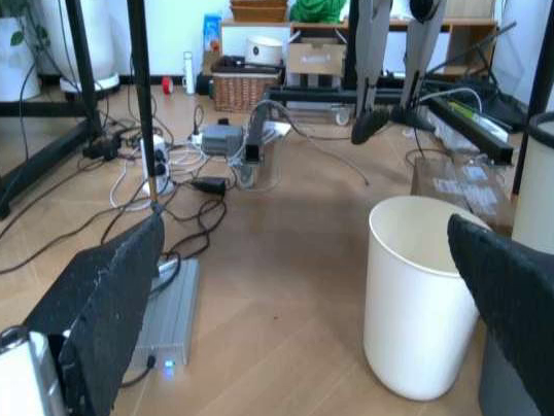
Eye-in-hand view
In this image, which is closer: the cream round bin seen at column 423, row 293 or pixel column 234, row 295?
I'd say the cream round bin seen at column 423, row 293.
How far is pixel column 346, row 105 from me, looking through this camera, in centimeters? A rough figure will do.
It's about 187 centimeters away.
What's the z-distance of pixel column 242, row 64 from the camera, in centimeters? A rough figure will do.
204 centimeters from the camera.
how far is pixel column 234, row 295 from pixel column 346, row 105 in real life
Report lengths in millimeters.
Straight line: 1270 millimeters.
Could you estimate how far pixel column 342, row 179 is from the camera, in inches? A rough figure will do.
55 inches from the camera.
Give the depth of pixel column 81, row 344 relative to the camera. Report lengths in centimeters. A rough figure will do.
Maybe 7 centimeters.
